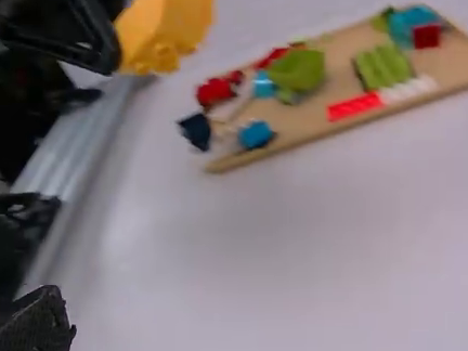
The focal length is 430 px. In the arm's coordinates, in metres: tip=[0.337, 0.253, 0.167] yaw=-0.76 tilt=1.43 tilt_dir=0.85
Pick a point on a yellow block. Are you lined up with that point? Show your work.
Yellow block: pixel (165, 24)
Going straight down, the gripper lands: below the picture
Offset right in the picture ≈ -0.033 m
Offset up in the picture ≈ 0.118 m
Picture right, in the arm's axes = (cos(yaw), sin(yaw)) = (cos(-0.76), sin(-0.76)) = (0.725, -0.689)
Picture up, in the arm's axes = (-sin(yaw), cos(yaw)) = (0.689, 0.725)
Move = offset right · picture right + offset up · picture up = -0.033 · (0.725, -0.689) + 0.118 · (0.689, 0.725) = (0.057, 0.108) m
Goal = tip + move = (0.337, 0.253) + (0.057, 0.108) = (0.394, 0.361) m
Distance to move = √(0.057² + 0.108²) = 0.122 m
Lined up (within 0.02 m)? 0.122 ≥ 0.02, so no
